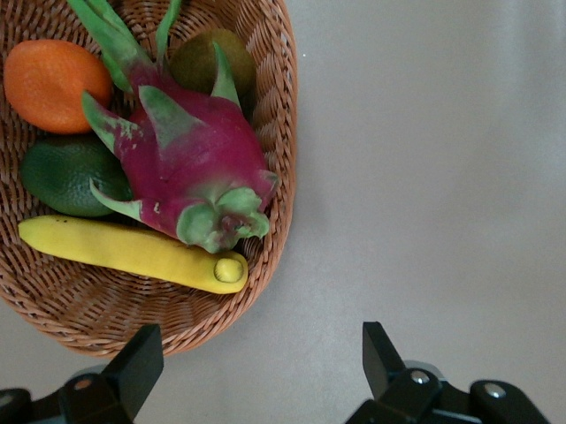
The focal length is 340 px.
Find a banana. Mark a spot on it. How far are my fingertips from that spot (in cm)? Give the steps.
Where the fingertips would meet: pixel (262, 337), depth: about 16.4 cm
Banana: pixel (133, 252), depth: about 26.3 cm
Ahead = object depth - fingertip depth = 26.3 - 16.4 = 9.9 cm
Right of the fingertips: about -10.7 cm
Down from the fingertips: about -3.0 cm
Straight-line distance = sqrt(ahead^2 + right^2 + down^2) = sqrt(9.9^2 + (-10.7)^2 + (-3.0)^2) = 14.9 cm
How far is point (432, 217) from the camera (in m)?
0.33
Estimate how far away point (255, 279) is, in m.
0.26
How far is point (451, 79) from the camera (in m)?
0.33
